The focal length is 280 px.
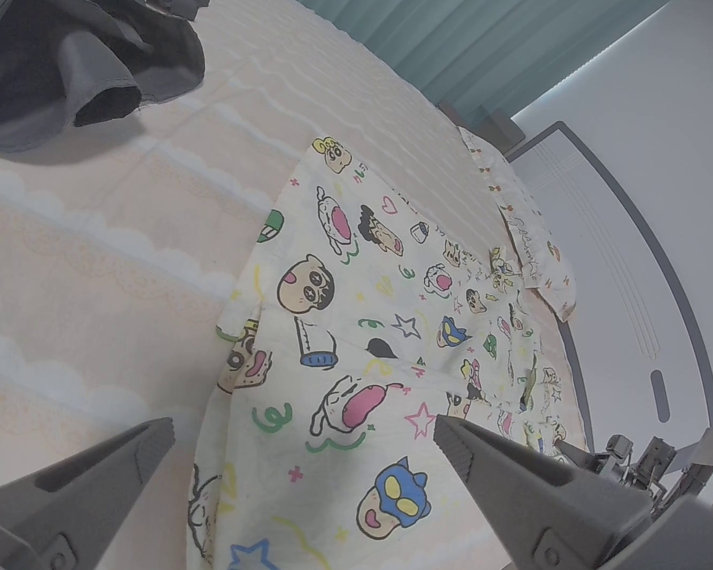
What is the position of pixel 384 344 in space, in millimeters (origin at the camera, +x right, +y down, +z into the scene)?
(21, 43, 199)

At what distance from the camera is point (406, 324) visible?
0.769 ft

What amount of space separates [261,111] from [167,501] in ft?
1.019

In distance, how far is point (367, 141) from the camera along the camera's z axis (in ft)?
1.214

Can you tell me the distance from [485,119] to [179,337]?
187.5cm

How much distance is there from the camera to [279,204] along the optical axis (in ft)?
0.642

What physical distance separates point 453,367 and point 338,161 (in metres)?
0.227

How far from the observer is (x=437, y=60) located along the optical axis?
3.968 feet

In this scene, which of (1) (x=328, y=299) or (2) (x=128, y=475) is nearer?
(2) (x=128, y=475)

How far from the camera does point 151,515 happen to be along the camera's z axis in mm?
72

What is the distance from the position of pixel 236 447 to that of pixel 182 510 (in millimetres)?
38

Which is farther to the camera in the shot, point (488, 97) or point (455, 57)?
point (488, 97)

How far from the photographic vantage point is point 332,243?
0.218 m

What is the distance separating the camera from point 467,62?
121.7cm

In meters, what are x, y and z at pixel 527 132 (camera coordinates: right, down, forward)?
(0.972, -0.821, 1.316)

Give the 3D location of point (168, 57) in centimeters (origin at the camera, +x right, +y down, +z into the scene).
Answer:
(-16.0, -21.2, 16.9)

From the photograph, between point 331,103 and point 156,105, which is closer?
point 156,105

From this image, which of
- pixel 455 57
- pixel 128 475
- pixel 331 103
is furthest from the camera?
pixel 455 57

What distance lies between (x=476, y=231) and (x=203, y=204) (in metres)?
0.514

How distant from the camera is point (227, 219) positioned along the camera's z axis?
0.161 m

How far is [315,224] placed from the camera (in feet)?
0.698

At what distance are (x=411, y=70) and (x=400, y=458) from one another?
5.523 feet

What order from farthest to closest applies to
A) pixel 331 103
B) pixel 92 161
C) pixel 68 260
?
pixel 331 103, pixel 92 161, pixel 68 260
